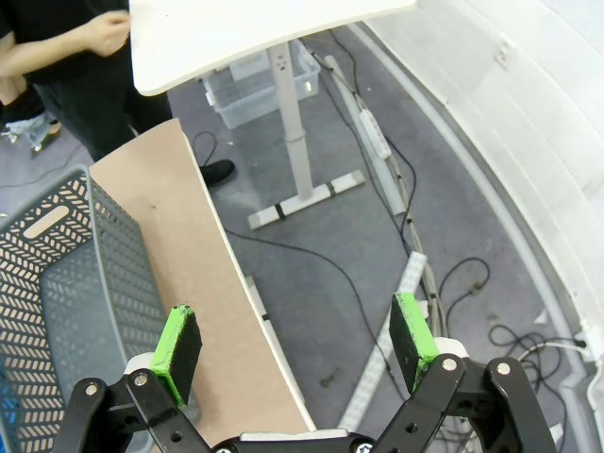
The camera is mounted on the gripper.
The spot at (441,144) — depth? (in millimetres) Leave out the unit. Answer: 1453
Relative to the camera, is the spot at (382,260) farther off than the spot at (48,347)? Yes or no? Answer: yes
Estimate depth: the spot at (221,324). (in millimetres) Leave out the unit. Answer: 365
